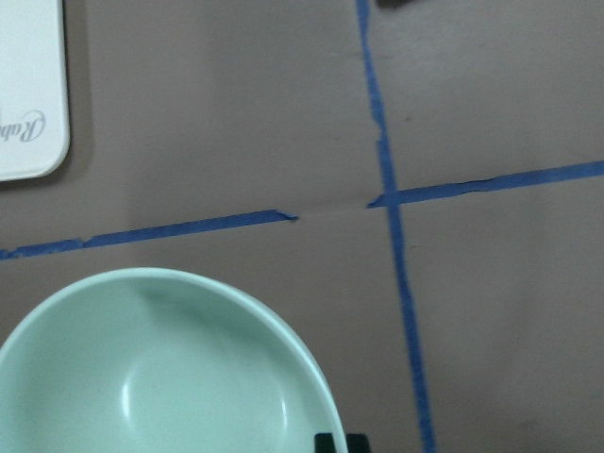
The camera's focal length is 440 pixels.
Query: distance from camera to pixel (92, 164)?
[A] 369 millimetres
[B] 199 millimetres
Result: [A]
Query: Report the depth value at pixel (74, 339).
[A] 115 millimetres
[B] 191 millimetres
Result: [B]
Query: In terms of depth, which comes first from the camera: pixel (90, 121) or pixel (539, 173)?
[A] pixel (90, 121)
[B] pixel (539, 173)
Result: [B]
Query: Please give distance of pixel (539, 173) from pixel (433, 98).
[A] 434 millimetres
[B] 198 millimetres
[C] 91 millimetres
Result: [C]
